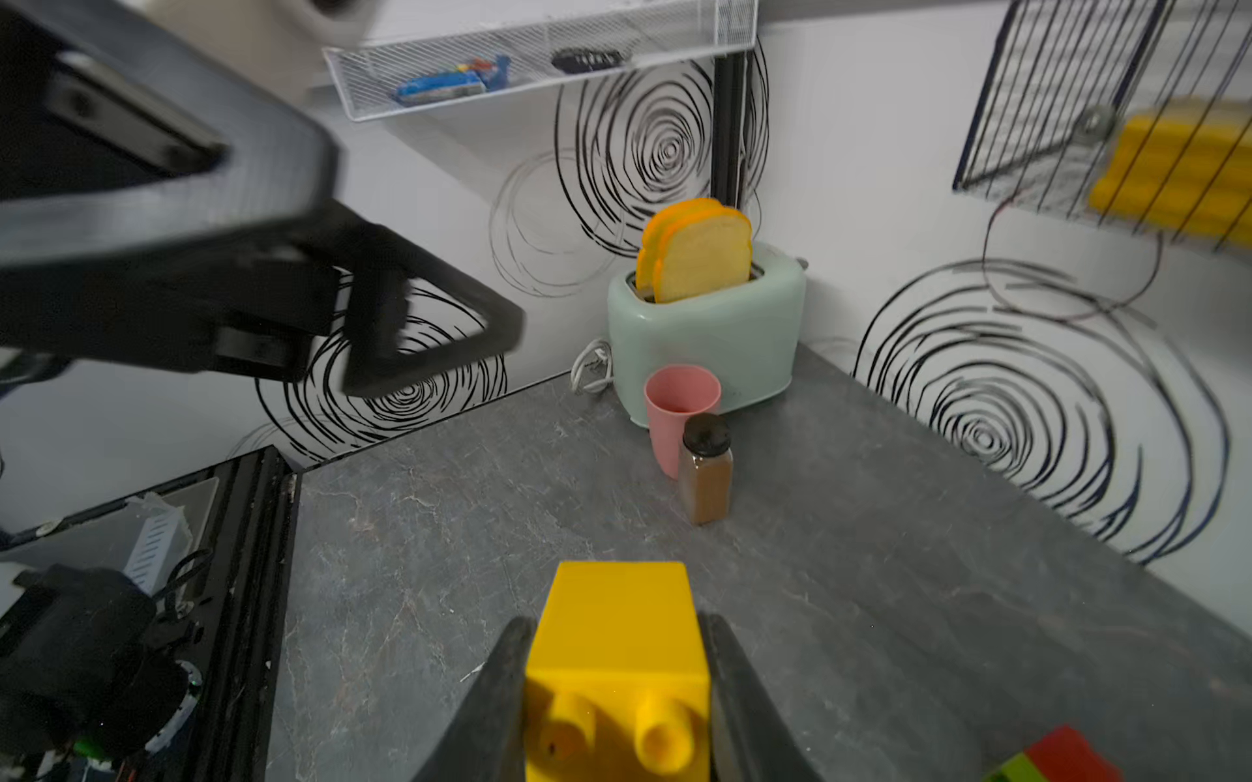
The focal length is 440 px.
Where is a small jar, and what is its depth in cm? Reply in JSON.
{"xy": [706, 463], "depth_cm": 39.7}
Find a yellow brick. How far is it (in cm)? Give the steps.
Location: (615, 666)
Opposite edges: (526, 672), (708, 672)
Size in pixels = 708 - 526 = 182 px
Physical size ~ 3.1 cm
Distance from the camera = focal length * physical size / size in pixels = 440 * 3.1 / 182 = 7.5 cm
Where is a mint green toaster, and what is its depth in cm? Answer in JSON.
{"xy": [732, 330], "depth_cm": 47.9}
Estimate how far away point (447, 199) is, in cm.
55.5
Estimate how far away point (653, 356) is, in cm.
47.5
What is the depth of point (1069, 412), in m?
0.405
